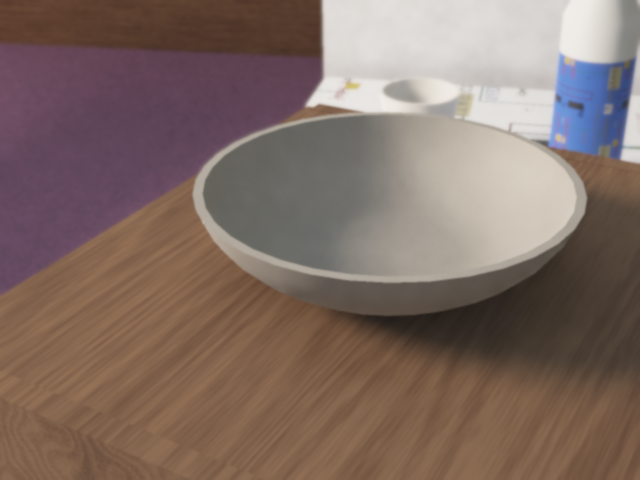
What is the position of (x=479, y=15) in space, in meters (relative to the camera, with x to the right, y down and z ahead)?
(0.222, -0.313, 1.275)

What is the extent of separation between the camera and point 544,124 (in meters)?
1.157

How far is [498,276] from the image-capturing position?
0.793 ft

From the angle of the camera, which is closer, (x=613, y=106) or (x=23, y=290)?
(x=23, y=290)

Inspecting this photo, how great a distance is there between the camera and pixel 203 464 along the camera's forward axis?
0.218m

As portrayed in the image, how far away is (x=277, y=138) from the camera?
0.327m

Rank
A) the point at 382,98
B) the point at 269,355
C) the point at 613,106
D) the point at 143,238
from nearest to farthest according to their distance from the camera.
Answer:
the point at 269,355 < the point at 143,238 < the point at 613,106 < the point at 382,98

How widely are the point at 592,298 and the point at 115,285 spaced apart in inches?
5.86

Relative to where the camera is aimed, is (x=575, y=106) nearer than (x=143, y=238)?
No

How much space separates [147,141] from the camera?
3.208m

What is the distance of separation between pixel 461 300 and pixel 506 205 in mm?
74

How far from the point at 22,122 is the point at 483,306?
334.7 centimetres

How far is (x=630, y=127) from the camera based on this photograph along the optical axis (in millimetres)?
1143

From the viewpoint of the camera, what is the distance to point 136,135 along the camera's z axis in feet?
10.688

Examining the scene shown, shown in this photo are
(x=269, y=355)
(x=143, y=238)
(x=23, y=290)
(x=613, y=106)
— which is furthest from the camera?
(x=613, y=106)

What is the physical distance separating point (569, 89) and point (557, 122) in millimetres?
42

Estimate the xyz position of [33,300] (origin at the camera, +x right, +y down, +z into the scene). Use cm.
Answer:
(-8.9, 1.9, 28.4)

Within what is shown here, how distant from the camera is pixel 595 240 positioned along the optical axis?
0.312 meters

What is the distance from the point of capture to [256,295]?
0.285m

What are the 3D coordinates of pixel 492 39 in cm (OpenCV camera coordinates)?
(24.2, -28.2, 128.7)

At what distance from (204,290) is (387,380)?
72mm

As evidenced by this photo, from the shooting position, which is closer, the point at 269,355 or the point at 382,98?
the point at 269,355

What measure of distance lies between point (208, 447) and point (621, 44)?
2.545 ft
